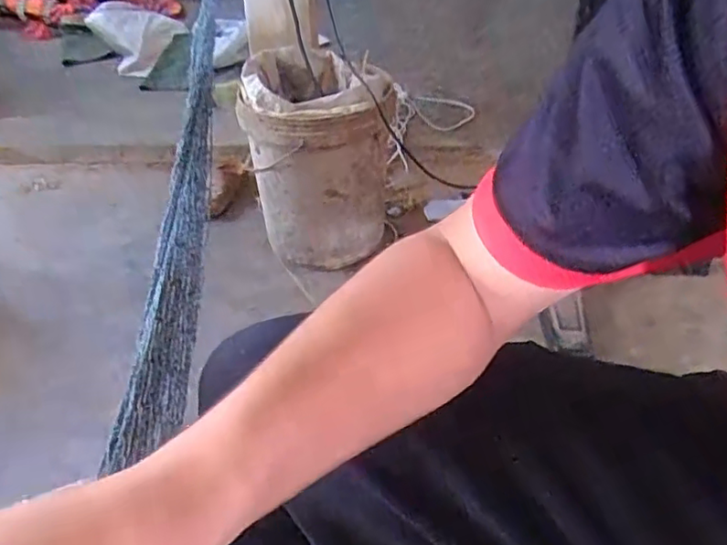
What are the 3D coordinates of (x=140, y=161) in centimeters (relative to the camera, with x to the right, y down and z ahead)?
(-68.0, -33.8, 183.8)

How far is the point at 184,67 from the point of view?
211.7 cm

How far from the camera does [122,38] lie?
2.233 metres

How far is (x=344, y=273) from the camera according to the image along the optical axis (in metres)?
1.342

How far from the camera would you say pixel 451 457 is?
0.374 meters

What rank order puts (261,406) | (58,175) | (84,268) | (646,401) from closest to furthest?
(261,406) → (646,401) → (84,268) → (58,175)

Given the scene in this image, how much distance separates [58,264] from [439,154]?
992 millimetres

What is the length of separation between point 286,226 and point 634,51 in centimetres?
105.2

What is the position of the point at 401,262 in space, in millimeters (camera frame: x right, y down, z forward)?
(22, -5, 356)

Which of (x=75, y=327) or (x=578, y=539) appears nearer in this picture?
(x=578, y=539)

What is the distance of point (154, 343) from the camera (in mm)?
690

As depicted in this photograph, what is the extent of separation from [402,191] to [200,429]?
1.484 metres

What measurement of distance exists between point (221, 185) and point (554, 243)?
1.287m

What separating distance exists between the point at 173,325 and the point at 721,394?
1.829 feet

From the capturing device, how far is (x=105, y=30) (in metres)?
2.174

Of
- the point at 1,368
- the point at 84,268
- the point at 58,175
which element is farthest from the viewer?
the point at 58,175

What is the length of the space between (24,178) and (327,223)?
106.6cm

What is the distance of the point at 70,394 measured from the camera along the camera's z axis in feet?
3.782

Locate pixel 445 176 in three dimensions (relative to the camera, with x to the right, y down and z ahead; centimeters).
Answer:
(22.3, -26.3, 169.0)

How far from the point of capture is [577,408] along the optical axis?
1.373ft

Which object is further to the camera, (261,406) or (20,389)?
(20,389)

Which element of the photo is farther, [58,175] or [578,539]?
[58,175]

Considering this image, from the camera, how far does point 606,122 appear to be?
0.872ft
